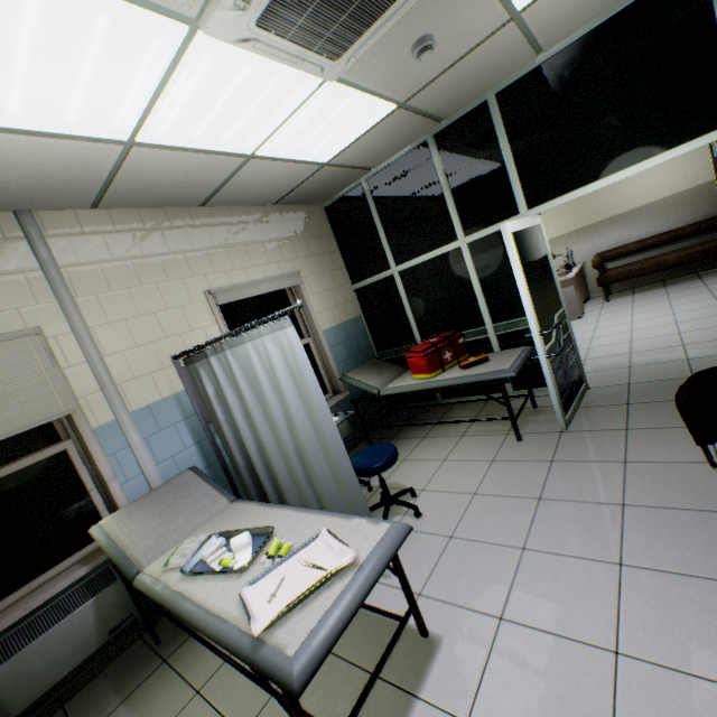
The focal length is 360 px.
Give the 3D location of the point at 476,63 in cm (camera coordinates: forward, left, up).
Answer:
(299, -99, 246)

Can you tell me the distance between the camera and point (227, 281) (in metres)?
3.87

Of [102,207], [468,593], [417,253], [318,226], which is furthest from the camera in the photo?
[318,226]

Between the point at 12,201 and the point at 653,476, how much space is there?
4808mm

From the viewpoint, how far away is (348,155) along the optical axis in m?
3.86

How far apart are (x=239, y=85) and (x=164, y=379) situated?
235 centimetres

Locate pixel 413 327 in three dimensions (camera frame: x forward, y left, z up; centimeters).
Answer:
(499, -77, 43)

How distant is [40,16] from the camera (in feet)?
4.70

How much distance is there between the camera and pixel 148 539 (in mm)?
2408

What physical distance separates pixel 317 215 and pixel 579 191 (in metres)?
3.22

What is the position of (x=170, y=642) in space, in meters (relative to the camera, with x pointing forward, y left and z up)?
(2.57, 1.35, -2.04)

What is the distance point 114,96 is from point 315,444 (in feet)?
7.51

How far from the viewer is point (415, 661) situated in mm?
1820

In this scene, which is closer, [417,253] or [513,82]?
[513,82]

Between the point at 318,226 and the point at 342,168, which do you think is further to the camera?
the point at 318,226

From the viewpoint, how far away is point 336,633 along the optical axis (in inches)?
52.1

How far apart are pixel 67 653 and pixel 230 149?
377 cm

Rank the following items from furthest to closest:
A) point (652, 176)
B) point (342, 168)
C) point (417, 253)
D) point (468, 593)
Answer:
point (652, 176)
point (417, 253)
point (342, 168)
point (468, 593)

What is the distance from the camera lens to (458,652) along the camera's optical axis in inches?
70.3

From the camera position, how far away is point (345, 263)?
534 centimetres

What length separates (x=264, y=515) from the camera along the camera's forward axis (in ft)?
7.54

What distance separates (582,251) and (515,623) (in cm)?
838

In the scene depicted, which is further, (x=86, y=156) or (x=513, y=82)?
(x=513, y=82)
